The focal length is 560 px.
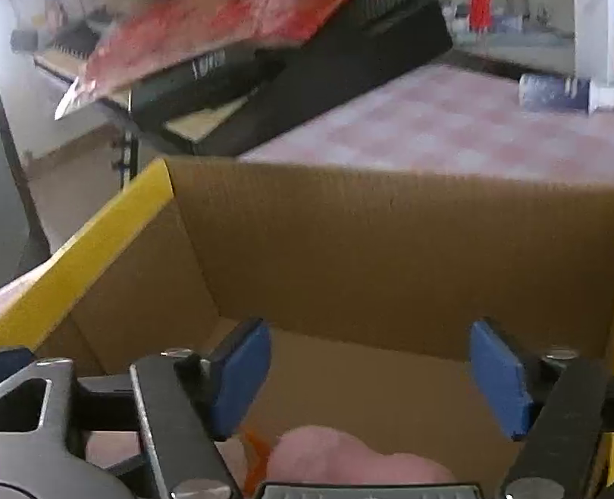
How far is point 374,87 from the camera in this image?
0.62 m

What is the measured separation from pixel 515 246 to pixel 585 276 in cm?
3.5

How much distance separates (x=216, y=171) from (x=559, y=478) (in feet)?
0.82

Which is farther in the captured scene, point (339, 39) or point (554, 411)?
point (339, 39)

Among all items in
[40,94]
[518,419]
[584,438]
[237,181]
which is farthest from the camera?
[40,94]

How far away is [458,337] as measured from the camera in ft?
0.93

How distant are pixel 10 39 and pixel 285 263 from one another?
2.37 meters

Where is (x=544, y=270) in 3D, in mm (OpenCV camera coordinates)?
(105, 11, 237)

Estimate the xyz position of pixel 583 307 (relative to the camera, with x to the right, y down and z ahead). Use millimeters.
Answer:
(125, 29, 236)

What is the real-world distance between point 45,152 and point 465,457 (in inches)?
101.49

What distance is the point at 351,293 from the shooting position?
0.30 meters

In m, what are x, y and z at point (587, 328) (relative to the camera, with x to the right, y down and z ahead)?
(0.130, 0.040, 0.241)

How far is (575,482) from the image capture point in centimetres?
5.7

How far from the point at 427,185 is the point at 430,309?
71mm

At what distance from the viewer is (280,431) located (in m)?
0.29

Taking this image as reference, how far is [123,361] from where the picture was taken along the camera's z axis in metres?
0.28

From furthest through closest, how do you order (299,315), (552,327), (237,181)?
1. (299,315)
2. (237,181)
3. (552,327)

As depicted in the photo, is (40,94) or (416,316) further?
(40,94)

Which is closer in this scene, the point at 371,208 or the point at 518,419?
the point at 518,419

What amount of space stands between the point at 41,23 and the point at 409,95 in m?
2.16

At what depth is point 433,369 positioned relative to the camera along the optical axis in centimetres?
29.5

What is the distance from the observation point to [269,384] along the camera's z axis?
0.31m

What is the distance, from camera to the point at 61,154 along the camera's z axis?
243.8 cm
